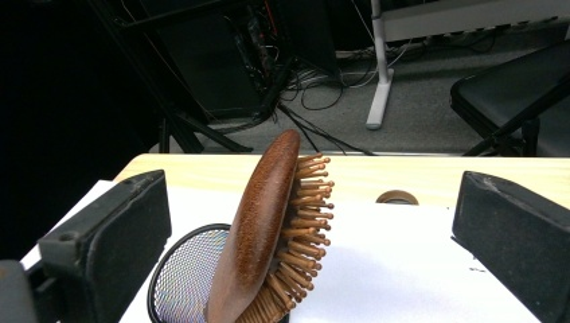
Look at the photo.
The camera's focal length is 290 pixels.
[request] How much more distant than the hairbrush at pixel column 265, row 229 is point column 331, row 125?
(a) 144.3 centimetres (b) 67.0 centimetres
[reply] a
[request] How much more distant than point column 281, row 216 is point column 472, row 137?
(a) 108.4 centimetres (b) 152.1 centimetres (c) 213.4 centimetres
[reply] a
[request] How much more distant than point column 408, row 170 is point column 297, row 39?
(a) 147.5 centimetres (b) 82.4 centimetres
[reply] a
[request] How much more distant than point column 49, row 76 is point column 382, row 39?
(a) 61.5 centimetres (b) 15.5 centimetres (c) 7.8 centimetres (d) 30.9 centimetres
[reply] d
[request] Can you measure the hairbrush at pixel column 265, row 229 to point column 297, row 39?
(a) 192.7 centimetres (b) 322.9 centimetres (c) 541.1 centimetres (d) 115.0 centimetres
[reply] a
